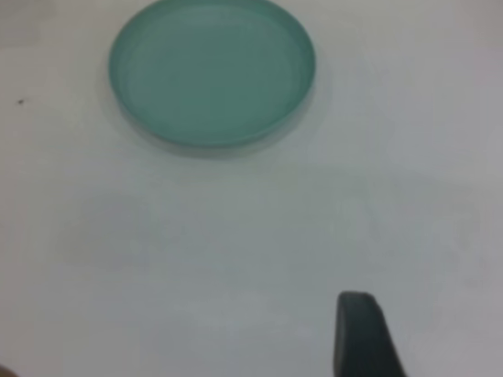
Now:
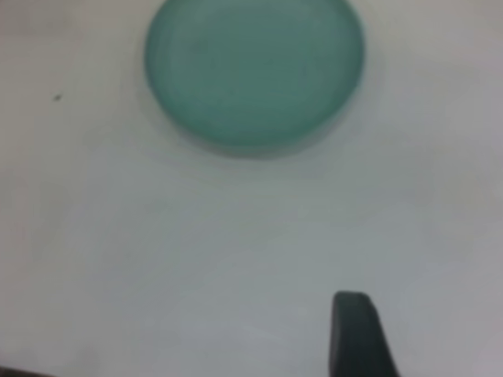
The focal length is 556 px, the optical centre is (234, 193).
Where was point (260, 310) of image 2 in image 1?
[217, 295]
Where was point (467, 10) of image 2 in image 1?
[406, 36]
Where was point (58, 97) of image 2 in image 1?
[20, 100]
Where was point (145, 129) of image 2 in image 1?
[107, 130]
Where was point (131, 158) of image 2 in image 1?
[92, 155]
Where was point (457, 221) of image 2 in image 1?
[404, 213]
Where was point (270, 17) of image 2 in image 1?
[229, 36]
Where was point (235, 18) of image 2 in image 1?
[196, 36]
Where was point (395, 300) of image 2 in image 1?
[348, 284]
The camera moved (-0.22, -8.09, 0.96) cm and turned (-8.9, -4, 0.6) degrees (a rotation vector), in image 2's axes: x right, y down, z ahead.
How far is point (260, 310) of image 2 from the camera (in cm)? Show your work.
Same point in image 1: (217, 295)
Lens distortion: small
Corrected for the turn = (217, 295) rotated by (8.9, 4, -0.6) degrees = (256, 207)
Disparity in y = 207 - 310 = -103 px
Pixels from centre = 207 - 193 = 14 px
Depth = (focal length * move down - pixels from centre * move ahead) / disparity = (556 * (-8.09) - 14 * 0.96) / (-103) = (-4498.04 - 13.44) / (-103) = -4511.48 / (-103) = 43.8 cm
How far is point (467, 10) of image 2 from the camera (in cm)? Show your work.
Same point in image 1: (406, 36)
Lens distortion: small
Corrected for the turn = (406, 36) rotated by (8.9, 4, -0.6) degrees = (459, -70)
Disparity in y = -70 - 10 = -80 px
Pixels from centre = -70 - 193 = -263 px
Depth = (focal length * move down - pixels from centre * move ahead) / disparity = (556 * (-8.09) - (-263) * 0.96) / (-80) = (-4498.04 - (-252.48)) / (-80) = -4245.56 / (-80) = 53.1 cm
